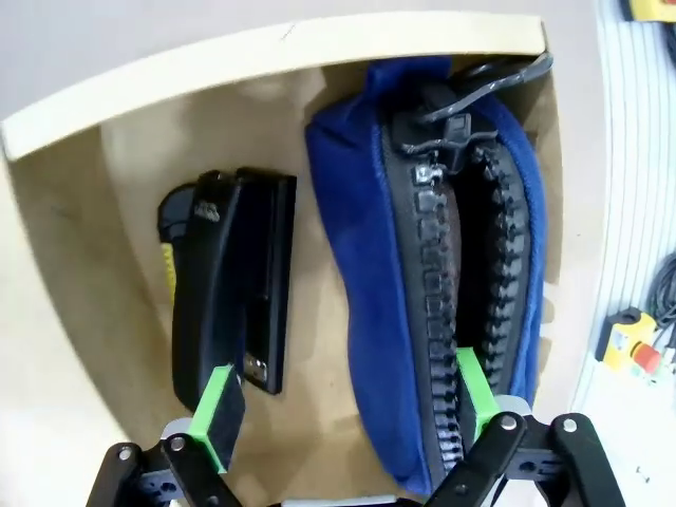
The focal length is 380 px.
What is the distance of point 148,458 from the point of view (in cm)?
9.2

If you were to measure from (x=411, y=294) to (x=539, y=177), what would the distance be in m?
0.06

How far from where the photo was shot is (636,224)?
1.404 feet

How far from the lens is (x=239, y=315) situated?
15.0 centimetres

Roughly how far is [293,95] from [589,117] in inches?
7.73

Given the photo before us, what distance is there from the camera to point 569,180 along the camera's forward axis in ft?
0.73

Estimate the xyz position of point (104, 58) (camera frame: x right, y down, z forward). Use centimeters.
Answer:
(-11.5, -9.8, 14.4)

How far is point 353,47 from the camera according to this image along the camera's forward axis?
0.09 metres

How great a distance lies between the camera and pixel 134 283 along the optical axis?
6.89 inches

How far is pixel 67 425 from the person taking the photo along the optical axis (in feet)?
0.41

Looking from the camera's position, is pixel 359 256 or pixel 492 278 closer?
pixel 492 278

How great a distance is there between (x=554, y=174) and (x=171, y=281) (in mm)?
185

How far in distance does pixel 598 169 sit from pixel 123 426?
317 mm

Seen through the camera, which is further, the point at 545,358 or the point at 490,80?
the point at 545,358

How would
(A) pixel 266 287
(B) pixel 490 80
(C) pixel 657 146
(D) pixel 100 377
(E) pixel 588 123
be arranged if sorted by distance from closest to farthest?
1. (B) pixel 490 80
2. (D) pixel 100 377
3. (A) pixel 266 287
4. (E) pixel 588 123
5. (C) pixel 657 146

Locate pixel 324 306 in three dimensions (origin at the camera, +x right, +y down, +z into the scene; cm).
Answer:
(-0.8, 2.7, 21.8)

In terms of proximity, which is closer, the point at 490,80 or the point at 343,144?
the point at 490,80

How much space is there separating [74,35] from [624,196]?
582 mm

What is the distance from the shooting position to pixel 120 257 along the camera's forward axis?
16.6 cm

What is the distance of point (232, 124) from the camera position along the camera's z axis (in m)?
0.17

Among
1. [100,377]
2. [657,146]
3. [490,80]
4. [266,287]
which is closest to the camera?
[490,80]

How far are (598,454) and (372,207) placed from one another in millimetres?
100

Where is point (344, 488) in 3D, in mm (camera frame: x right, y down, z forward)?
(3, 140, 205)
